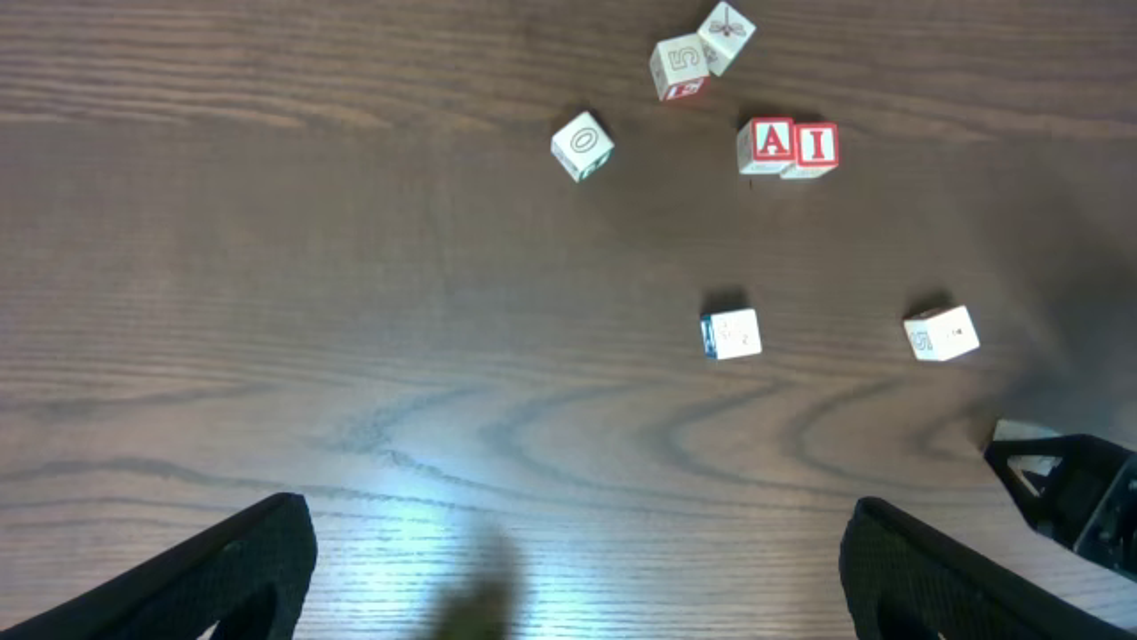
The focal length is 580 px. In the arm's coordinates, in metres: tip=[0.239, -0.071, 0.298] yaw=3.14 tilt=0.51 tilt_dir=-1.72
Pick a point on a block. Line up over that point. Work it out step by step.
Block: pixel (581, 143)
Spot straight below the gripper: (535, 391)
Error right in the image: about 0.029 m
Error up in the image: about 0.165 m
Image right, in the arm's axes = (cos(yaw), sin(yaw)) = (cos(3.14), sin(3.14)) = (-1.000, 0.002)
Image up, in the arm's axes = (-sin(yaw), cos(yaw)) = (-0.002, -1.000)
Move = error right * image right + error up * image up = 0.029 * (-1.000, 0.002) + 0.165 * (-0.002, -1.000) = (-0.029, -0.165) m
Goal = tip + move = (0.239, -0.071) + (-0.029, -0.165) = (0.210, -0.236) m
Length of the move = sqrt((-0.029)^2 + (-0.165)^2) = 0.168 m
Already lined up (within 0.02 m)? 0.168 >= 0.02, so no
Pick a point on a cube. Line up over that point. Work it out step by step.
Cube: pixel (942, 329)
Spot straight below the gripper: (535, 391)
Error right in the image: about 0.278 m
Error up in the image: about 0.044 m
Image right, in the arm's axes = (cos(yaw), sin(yaw)) = (cos(3.14), sin(3.14)) = (-1.000, 0.002)
Image up, in the arm's axes = (-sin(yaw), cos(yaw)) = (-0.002, -1.000)
Move = error right * image right + error up * image up = 0.278 * (-1.000, 0.002) + 0.044 * (-0.002, -1.000) = (-0.278, -0.043) m
Goal = tip + move = (0.239, -0.071) + (-0.278, -0.043) = (-0.039, -0.114) m
Length of the move = sqrt((-0.278)^2 + (-0.043)^2) = 0.281 m
Already lined up (within 0.02 m)? 0.281 >= 0.02, so no
